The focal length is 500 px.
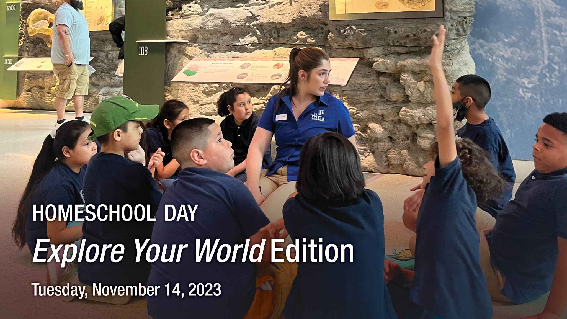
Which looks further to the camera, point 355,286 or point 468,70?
point 468,70

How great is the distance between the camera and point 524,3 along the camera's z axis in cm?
250

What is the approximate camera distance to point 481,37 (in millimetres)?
3070

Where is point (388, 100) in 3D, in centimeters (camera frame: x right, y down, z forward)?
(74, -42, 353)

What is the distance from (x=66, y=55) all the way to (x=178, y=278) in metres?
1.96

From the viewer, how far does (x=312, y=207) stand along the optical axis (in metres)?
1.34

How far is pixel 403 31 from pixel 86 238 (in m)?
2.44

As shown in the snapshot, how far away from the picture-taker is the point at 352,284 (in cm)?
134

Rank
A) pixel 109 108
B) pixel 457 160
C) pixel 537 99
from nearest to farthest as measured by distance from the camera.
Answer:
pixel 457 160 → pixel 109 108 → pixel 537 99

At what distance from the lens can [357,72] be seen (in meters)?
3.56

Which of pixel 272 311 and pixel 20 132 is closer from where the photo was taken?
pixel 272 311

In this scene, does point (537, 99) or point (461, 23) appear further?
point (461, 23)

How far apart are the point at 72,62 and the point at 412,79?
214cm

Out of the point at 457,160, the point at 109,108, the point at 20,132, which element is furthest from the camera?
the point at 20,132

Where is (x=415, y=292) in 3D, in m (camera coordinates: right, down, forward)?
(0.38, 0.39, 1.46)

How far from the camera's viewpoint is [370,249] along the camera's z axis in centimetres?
134

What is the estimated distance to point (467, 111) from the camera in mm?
1771

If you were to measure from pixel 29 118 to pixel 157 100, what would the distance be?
1389 mm

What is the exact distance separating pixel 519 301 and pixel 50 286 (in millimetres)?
1564

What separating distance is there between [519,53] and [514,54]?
34 millimetres

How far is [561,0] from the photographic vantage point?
2404mm

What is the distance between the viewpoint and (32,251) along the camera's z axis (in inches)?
73.6

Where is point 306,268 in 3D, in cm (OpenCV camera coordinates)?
(6, 30, 137)
